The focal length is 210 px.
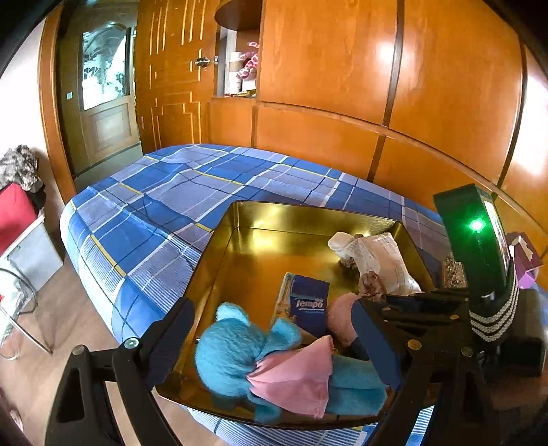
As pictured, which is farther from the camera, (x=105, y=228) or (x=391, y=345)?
(x=105, y=228)

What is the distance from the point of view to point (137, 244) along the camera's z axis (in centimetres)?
29.0

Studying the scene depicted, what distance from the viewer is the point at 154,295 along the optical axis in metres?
0.228

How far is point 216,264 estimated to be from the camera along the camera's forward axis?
262 mm

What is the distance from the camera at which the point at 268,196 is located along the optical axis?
41.4cm

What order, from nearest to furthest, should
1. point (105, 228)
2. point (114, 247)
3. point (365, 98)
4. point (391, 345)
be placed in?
1. point (391, 345)
2. point (114, 247)
3. point (105, 228)
4. point (365, 98)

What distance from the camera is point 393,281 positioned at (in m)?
0.197

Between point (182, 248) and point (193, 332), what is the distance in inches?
5.39

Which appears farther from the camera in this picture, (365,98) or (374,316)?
(365,98)

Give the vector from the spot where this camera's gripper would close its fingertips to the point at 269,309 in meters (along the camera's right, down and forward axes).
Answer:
(-0.003, 0.046, 0.103)

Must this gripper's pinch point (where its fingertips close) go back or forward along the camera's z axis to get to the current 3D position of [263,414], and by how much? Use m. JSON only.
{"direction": "back", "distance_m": 0.020}

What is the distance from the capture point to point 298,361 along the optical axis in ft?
0.397

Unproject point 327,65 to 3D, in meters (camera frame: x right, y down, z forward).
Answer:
(0.145, -0.451, 0.390)

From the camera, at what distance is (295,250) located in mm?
305

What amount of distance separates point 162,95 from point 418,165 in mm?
1584

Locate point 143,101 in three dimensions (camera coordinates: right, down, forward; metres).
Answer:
(-1.055, -1.130, 1.203)

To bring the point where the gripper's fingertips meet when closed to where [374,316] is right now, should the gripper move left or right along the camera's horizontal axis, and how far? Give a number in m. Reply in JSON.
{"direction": "right", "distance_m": 0.049}

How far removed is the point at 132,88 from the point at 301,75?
344.4 centimetres

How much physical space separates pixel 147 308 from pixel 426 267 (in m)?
0.357

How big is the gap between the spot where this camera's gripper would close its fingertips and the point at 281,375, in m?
0.057

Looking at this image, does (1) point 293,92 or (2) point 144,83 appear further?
(2) point 144,83

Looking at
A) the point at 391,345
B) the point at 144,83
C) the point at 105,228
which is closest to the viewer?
the point at 391,345

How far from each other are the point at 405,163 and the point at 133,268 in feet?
2.066

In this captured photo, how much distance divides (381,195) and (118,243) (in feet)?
1.863

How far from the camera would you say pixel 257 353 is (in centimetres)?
13.4

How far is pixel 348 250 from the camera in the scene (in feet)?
0.827

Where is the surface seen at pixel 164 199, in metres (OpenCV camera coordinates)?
(-0.223, -0.082, 0.390)
